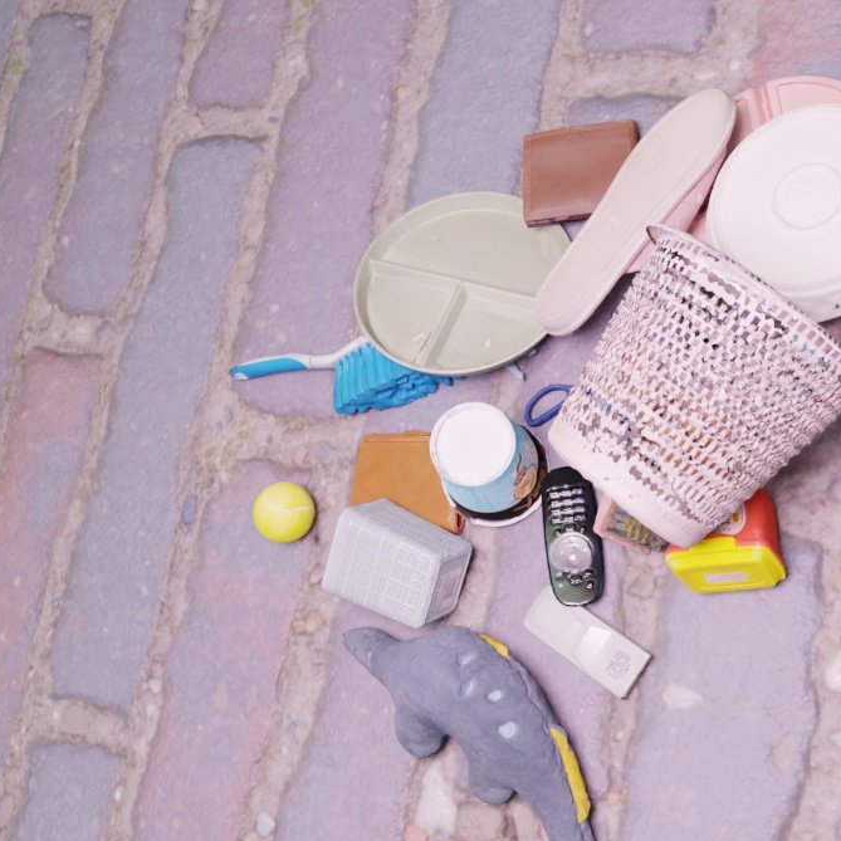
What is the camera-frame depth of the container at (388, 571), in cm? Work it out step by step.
Opposite edges: (333, 536), (461, 589)
Real size parallel to the image plane ≈ 13.5 cm
Size in pixels = √((461 − 333)² + (589 − 536)²) = 139 px
Focal length ≈ 1150 px
Depth = focal length × real size / size in pixels = 1150 × 13.5 / 139 = 111.7 cm
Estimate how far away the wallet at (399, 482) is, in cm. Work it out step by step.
Opposite edges: (349, 504), (451, 504)
Real size parallel to the image plane ≈ 10.5 cm
Size in pixels = 451 − 349 = 102 px
Depth = focal length × real size / size in pixels = 1150 × 10.5 / 102 = 118.4 cm
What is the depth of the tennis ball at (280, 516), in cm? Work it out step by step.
Opposite edges: (252, 512), (316, 512)
Real size parallel to the image plane ≈ 6.9 cm
Size in pixels = 316 − 252 = 64 px
Depth = focal length × real size / size in pixels = 1150 × 6.9 / 64 = 124.0 cm
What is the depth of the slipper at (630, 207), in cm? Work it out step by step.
Opposite edges: (721, 90), (556, 336)
Real size parallel to the image plane ≈ 27.9 cm
Size in pixels = √((721 − 556)² + (336 − 90)²) = 296 px
Depth = focal length × real size / size in pixels = 1150 × 27.9 / 296 = 108.4 cm
